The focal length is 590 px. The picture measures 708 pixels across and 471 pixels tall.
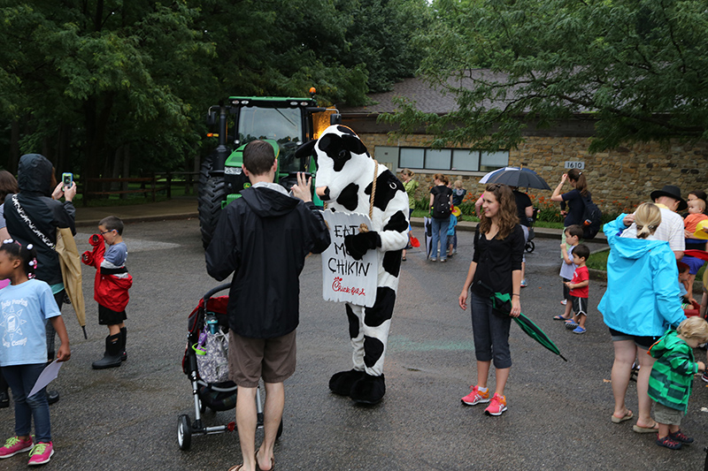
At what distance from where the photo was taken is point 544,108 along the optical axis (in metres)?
11.5

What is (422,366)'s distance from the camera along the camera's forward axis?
18.6 ft

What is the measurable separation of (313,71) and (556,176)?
9.91 m

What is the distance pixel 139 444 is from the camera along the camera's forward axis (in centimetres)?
393

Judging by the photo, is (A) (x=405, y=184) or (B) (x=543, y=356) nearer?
(B) (x=543, y=356)

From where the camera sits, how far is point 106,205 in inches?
814

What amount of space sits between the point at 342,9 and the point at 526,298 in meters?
21.3

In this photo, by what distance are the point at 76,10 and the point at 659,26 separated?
15.1 meters

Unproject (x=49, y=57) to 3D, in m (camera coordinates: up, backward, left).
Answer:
(4.46, -14.71, 7.65)

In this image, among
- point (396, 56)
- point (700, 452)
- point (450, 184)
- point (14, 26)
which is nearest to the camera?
point (700, 452)

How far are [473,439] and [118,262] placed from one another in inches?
135

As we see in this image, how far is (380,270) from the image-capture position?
4.77 metres

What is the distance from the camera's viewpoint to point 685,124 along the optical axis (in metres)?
11.4

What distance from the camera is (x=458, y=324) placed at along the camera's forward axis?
7.33 metres

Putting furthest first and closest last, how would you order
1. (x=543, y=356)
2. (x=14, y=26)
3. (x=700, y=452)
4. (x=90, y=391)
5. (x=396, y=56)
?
(x=396, y=56), (x=14, y=26), (x=543, y=356), (x=90, y=391), (x=700, y=452)

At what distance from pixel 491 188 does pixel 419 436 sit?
1985 millimetres

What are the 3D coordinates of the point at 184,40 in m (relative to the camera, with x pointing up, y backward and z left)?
(5.62, -16.86, 4.87)

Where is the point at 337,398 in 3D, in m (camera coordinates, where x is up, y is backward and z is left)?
(-1.34, -4.81, 0.13)

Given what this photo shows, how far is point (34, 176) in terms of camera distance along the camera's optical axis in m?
4.41

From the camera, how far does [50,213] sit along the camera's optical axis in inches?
176

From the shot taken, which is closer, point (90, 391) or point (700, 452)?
point (700, 452)

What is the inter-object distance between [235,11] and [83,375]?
17560 millimetres

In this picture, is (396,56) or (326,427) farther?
(396,56)
